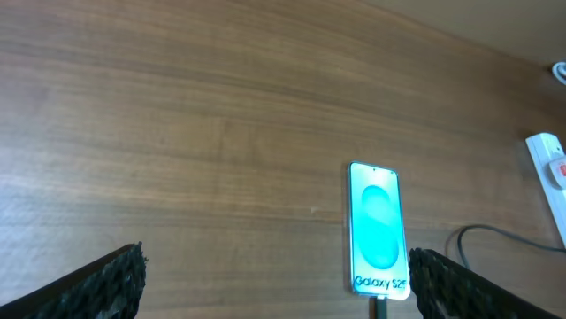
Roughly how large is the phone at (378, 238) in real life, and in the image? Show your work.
Real size ~ 14.8 cm
Edges: (376, 167), (380, 297)
Size in the image = sqrt((380 - 376)**2 + (297 - 167)**2) = 130 px
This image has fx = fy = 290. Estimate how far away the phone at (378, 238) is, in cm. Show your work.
Depth = focal length * real size / size in the image = 290 * 14.8 / 130 = 33.0 cm
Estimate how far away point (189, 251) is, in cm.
25.8
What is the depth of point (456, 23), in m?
0.547
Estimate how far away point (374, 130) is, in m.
0.395
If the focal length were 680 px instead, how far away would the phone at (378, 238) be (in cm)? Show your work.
Depth = focal length * real size / size in the image = 680 * 14.8 / 130 = 77.4 cm
